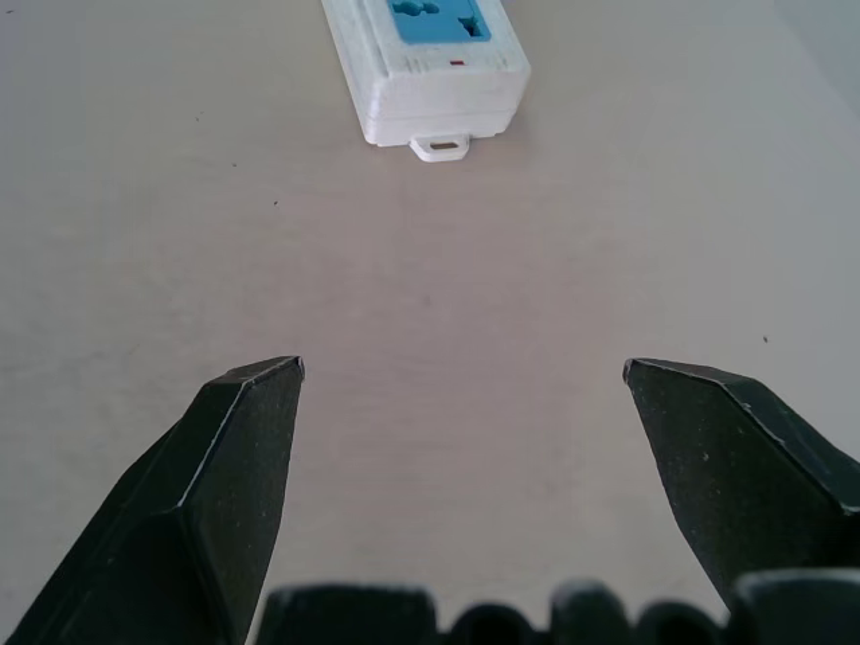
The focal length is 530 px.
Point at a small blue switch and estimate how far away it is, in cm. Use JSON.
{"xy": [434, 20], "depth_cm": 19.3}
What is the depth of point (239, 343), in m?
0.174
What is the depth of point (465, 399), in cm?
18.7
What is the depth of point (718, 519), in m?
0.076
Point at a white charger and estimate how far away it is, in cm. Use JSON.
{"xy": [437, 70], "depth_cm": 18.6}
